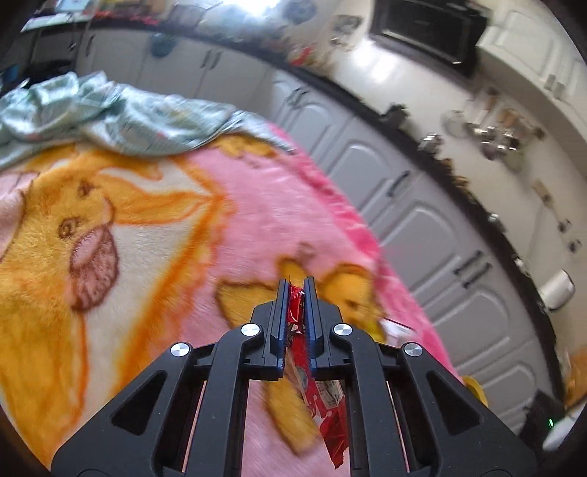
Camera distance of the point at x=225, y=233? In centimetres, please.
22.8
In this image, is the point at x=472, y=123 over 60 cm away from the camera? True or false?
true
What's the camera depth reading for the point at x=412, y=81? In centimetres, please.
109.7
